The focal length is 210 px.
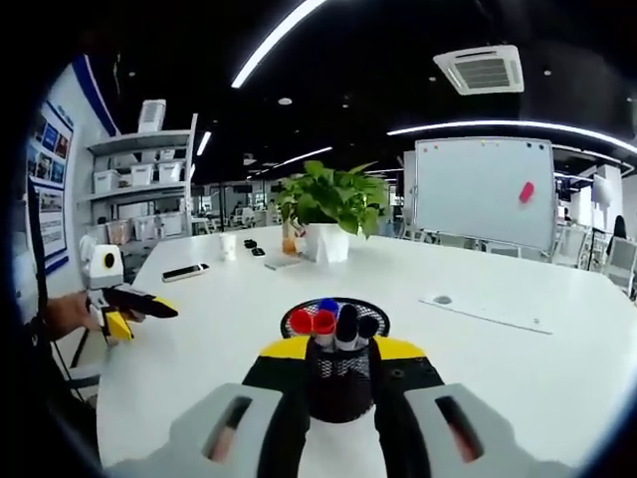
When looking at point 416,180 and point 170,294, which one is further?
point 416,180

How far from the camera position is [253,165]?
484.4 centimetres

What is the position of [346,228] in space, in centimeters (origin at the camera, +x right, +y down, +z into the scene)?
(4.0, -4.7, 60.9)

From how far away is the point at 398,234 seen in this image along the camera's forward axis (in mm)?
4270

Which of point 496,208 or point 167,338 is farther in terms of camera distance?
point 496,208

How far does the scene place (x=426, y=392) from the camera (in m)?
0.05

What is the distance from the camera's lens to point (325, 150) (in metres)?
4.82

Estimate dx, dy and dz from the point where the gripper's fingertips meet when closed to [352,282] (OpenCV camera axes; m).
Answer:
(0.038, 0.039, 0.393)

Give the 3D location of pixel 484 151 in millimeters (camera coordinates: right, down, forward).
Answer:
(847, -520, 866)

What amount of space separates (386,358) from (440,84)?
3.13 metres

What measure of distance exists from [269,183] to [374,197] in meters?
5.40

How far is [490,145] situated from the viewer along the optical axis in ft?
2.72

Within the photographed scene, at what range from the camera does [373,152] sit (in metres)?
4.78

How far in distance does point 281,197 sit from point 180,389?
2.173ft

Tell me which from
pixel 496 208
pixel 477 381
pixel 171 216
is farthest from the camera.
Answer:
pixel 171 216

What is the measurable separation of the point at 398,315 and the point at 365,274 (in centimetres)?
23.5

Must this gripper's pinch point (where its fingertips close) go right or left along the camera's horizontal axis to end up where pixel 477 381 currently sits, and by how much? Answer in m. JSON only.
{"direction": "right", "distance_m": 0.159}

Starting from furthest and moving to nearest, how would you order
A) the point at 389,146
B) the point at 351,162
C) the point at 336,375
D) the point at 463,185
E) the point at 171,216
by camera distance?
1. the point at 351,162
2. the point at 389,146
3. the point at 171,216
4. the point at 463,185
5. the point at 336,375

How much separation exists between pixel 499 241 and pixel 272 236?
1.33 m

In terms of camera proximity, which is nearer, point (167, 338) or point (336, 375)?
point (336, 375)

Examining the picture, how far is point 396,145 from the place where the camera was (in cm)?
453.6

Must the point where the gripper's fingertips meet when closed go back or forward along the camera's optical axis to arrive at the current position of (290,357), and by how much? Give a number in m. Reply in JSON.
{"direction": "back", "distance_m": 0.047}

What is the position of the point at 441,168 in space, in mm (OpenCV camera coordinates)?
(654, -458, 1089)

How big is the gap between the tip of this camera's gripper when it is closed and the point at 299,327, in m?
0.03

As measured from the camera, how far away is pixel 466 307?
1.123 feet

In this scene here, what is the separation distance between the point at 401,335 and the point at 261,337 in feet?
0.70

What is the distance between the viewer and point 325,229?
2.092 feet
